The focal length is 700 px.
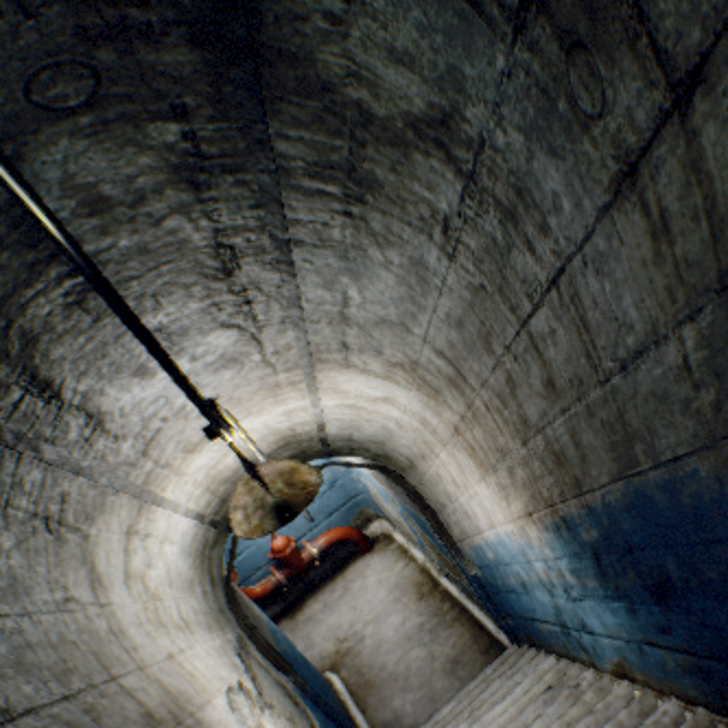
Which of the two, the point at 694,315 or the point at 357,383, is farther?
the point at 357,383

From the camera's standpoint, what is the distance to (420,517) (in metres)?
6.37

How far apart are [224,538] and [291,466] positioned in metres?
1.84

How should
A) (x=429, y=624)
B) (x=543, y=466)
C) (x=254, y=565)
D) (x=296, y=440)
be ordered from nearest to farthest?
(x=543, y=466)
(x=296, y=440)
(x=429, y=624)
(x=254, y=565)

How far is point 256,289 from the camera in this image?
7.36ft

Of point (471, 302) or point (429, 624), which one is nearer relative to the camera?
point (471, 302)

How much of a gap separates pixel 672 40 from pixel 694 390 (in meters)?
0.74

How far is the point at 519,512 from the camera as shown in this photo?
335 cm

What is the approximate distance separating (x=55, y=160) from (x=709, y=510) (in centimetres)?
164

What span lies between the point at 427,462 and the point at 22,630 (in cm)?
271

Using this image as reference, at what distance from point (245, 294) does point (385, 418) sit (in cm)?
183

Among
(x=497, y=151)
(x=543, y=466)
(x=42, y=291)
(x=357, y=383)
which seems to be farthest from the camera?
(x=357, y=383)

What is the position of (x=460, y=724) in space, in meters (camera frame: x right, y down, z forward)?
(0.76, 2.89, 5.16)

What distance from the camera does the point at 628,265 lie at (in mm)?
1433

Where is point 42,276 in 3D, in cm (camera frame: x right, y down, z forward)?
(-66, -16, 166)

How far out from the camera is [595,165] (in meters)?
1.32

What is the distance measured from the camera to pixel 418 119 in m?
1.49

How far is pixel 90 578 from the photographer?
2606 mm

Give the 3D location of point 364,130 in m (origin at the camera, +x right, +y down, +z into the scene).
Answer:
(0.02, -0.46, 1.57)

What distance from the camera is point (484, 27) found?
123 centimetres

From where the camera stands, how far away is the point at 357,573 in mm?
8731

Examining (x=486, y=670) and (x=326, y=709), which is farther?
(x=486, y=670)

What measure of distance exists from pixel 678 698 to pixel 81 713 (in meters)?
2.54
